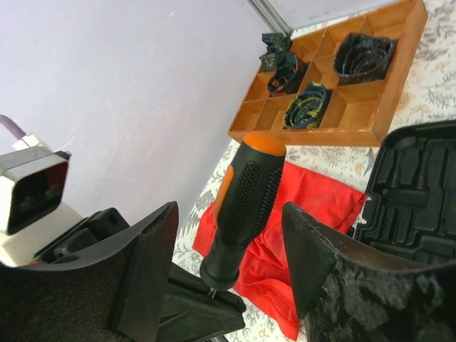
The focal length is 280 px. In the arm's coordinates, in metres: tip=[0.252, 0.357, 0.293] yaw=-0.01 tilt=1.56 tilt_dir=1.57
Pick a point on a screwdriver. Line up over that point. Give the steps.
Screwdriver: at (244, 201)
Where the gripper would land: (229, 209)
Error right in the image ≈ 0.015 m
Error up in the image ≈ -0.004 m
Image right, in the arm's axes = (cos(yaw), sin(yaw)) = (cos(-0.01), sin(-0.01)) = (1.000, -0.010)
Image up, in the arm's axes = (-sin(yaw), cos(yaw)) = (0.010, 1.000)
Move = error right × image right + error up × image up = 0.015 × (1.000, -0.010) + (-0.004) × (0.010, 1.000) = (0.015, -0.004) m
Target = tip + move = (0.252, 0.357) + (0.015, -0.004) = (0.267, 0.353) m
Length of the move = √(0.015² + (-0.004)²) = 0.016 m
Lined up already (within 0.02 m)? 0.016 < 0.02, so yes
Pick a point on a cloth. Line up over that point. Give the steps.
Cloth: at (335, 203)
Where the gripper would land: (229, 209)
Error right in the image ≈ -0.036 m, after correcting for the viewing angle (in raw pixels, the point is right of the landing spot)
Error up in the image ≈ 0.141 m
Image right, in the arm's axes = (cos(yaw), sin(yaw)) = (cos(-0.01), sin(-0.01)) = (1.000, -0.010)
Image up, in the arm's axes = (-sin(yaw), cos(yaw)) = (0.010, 1.000)
Move = error right × image right + error up × image up = -0.036 × (1.000, -0.010) + 0.141 × (0.010, 1.000) = (-0.035, 0.141) m
Target = tip + move = (0.252, 0.357) + (-0.035, 0.141) = (0.217, 0.498) m
Length of the move = √((-0.035)² + 0.141²) = 0.145 m
Lined up already (within 0.02 m)? 0.145 ≥ 0.02, so no
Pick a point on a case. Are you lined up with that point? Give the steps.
Case: at (360, 112)
Where the gripper would land: (229, 209)
Error right in the image ≈ 0.039 m
Error up in the image ≈ 0.305 m
Image right, in the arm's axes = (cos(yaw), sin(yaw)) = (cos(-0.01), sin(-0.01)) = (1.000, -0.010)
Image up, in the arm's axes = (-sin(yaw), cos(yaw)) = (0.010, 1.000)
Move = error right × image right + error up × image up = 0.039 × (1.000, -0.010) + 0.305 × (0.010, 1.000) = (0.042, 0.305) m
Target = tip + move = (0.252, 0.357) + (0.042, 0.305) = (0.294, 0.662) m
Length of the move = √(0.042² + 0.305²) = 0.308 m
Lined up (within 0.02 m)? 0.308 ≥ 0.02, so no
